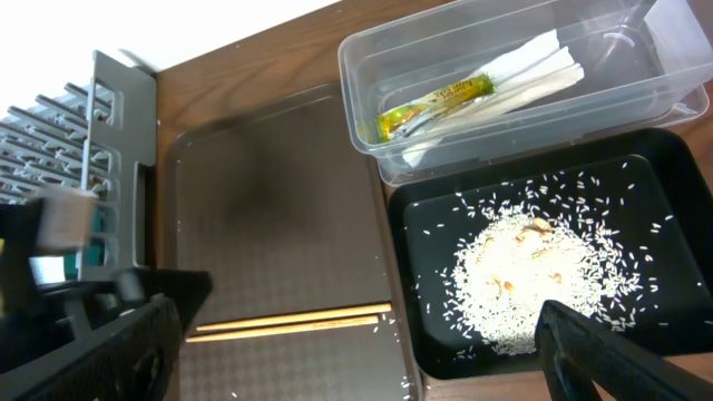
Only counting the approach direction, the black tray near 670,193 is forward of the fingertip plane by 238 millimeters.
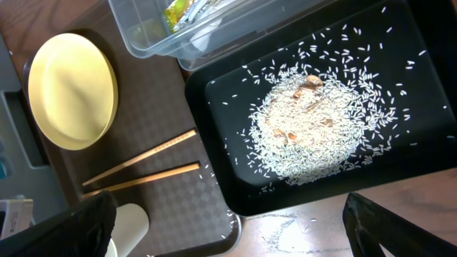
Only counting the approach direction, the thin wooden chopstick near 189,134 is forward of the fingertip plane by 223 millimeters.
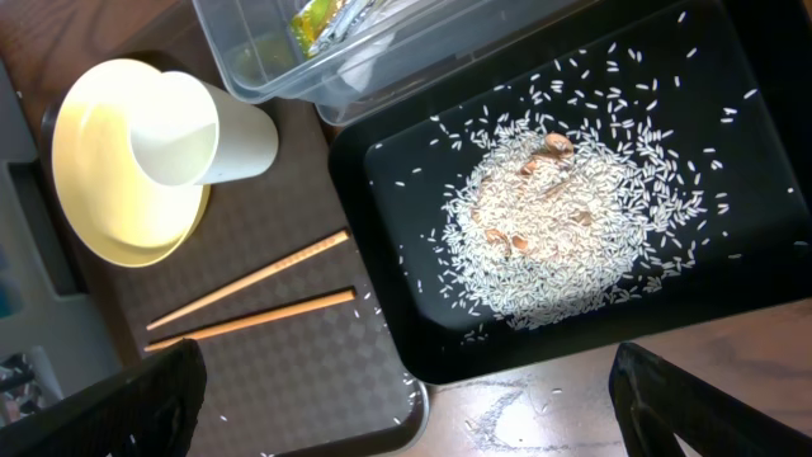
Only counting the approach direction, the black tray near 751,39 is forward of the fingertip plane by 187 millimeters.
